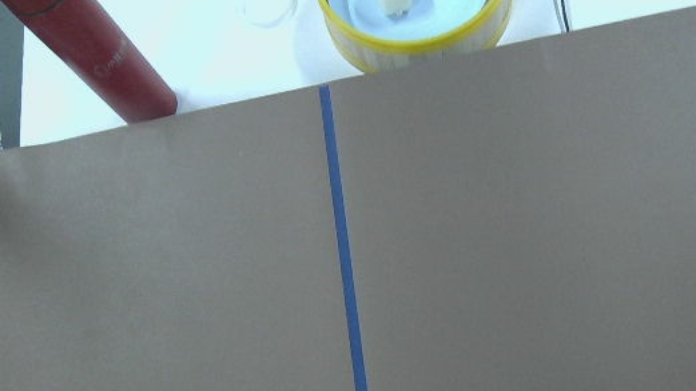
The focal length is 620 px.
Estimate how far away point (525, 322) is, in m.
0.490
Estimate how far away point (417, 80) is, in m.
0.559
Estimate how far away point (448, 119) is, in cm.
54.5
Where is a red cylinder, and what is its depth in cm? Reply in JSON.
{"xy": [87, 46], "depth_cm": 50.4}
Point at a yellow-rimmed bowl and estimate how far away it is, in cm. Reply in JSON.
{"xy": [414, 6], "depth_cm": 59.4}
